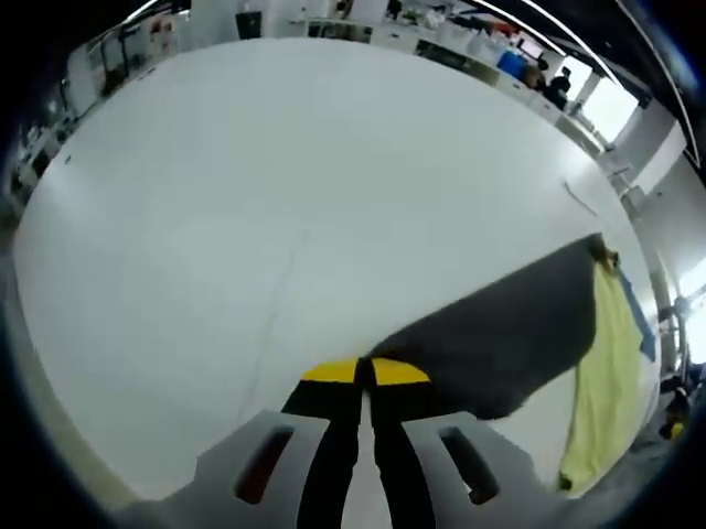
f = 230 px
camera-to-point 273,141 distance (mm)	223
point 428,109 camera range (mm)	330
which nearer point 504,174 or point 503,279	point 503,279
depth reading for point 393,123 (mm)	279
point 209,265 or point 318,62 farther away	point 318,62
distance between point 428,109 and point 209,265 (mm)	389
point 273,141 → point 318,62 length (mm)	365
measured distance point 503,279 to point 393,123 (mm)	238
